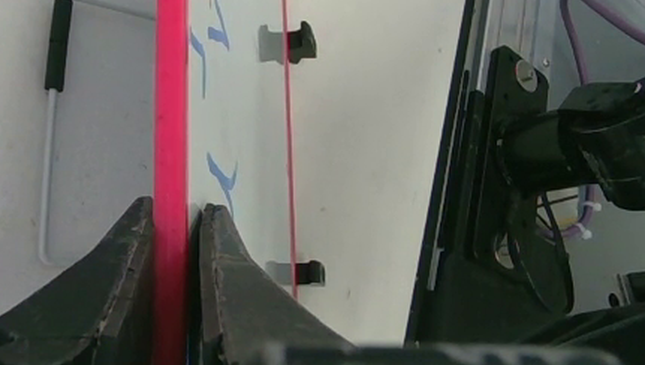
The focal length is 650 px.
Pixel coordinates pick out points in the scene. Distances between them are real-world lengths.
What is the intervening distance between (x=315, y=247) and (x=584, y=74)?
394 millimetres

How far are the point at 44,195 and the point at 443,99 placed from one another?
33.5cm

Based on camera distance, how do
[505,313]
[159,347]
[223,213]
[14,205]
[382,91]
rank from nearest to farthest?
[159,347] → [223,213] → [14,205] → [382,91] → [505,313]

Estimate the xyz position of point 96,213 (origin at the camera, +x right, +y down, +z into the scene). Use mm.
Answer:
(-122, 17, 338)

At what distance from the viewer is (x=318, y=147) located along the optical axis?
0.446 m

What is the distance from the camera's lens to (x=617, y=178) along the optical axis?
1.572 feet

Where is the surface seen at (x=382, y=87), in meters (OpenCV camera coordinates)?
(0.043, -0.072, 0.497)

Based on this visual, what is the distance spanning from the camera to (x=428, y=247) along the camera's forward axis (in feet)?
1.654

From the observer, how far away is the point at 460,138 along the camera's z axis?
1.788 feet

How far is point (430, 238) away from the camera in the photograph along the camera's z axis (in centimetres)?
50.6

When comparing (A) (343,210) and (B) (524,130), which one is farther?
(B) (524,130)

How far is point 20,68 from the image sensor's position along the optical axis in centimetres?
32.1

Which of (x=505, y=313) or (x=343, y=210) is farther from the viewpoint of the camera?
(x=505, y=313)

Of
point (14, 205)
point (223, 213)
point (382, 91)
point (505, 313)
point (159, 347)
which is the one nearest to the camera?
point (159, 347)

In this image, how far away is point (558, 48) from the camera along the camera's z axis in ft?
2.193

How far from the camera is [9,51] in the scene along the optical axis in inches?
12.53

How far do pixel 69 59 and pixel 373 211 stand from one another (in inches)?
9.28

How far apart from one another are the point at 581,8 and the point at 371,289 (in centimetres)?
42.3

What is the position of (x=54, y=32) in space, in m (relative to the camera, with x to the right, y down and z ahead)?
(-0.147, -0.083, 0.333)

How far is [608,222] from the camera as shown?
0.663 m

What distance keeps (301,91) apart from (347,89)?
4.3 cm

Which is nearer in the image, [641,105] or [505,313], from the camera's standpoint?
[641,105]

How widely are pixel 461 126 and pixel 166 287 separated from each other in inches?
18.22
